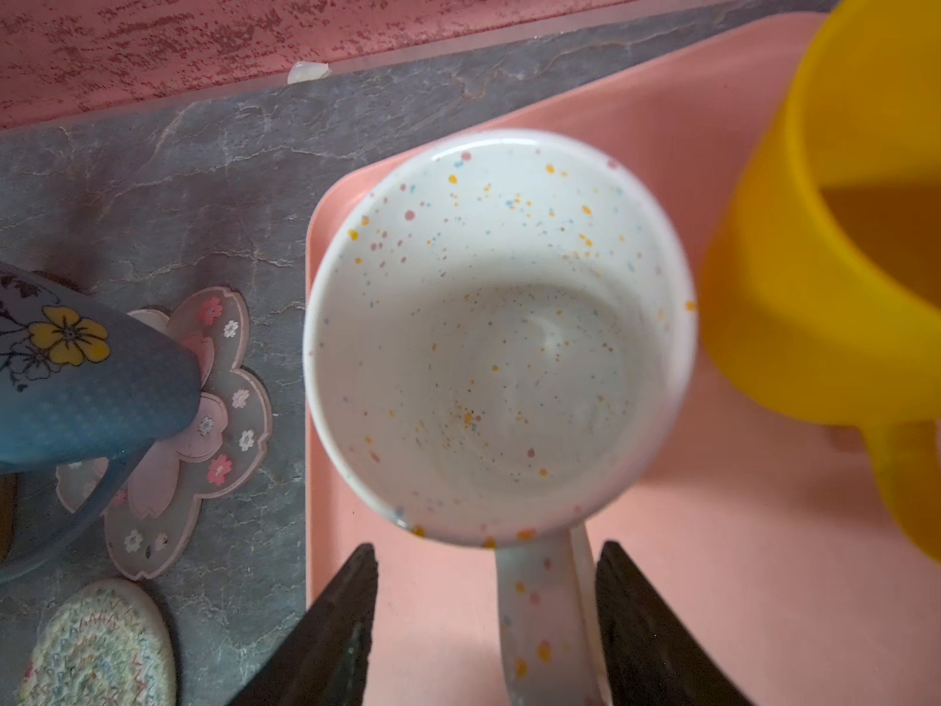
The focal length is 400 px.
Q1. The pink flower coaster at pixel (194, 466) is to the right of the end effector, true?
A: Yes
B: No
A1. B

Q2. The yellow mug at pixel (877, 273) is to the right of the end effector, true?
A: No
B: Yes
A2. B

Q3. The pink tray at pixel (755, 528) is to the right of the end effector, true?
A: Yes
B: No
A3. A

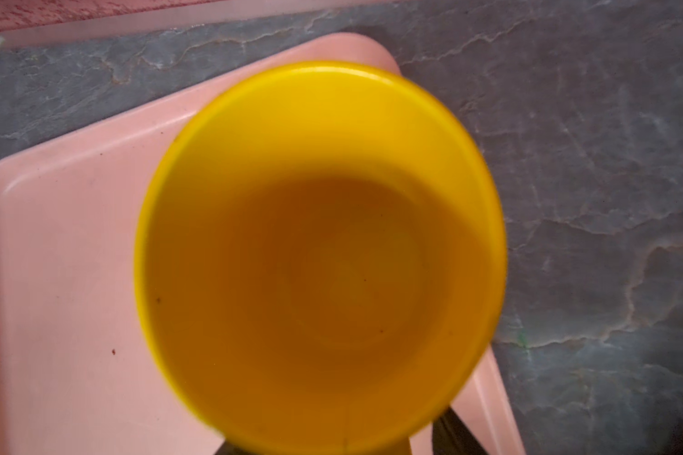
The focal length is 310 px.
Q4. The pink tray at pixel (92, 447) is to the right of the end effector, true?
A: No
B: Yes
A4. A

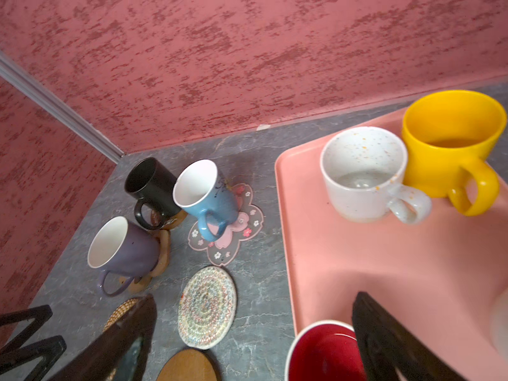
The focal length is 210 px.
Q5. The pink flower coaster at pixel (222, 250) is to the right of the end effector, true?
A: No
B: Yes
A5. A

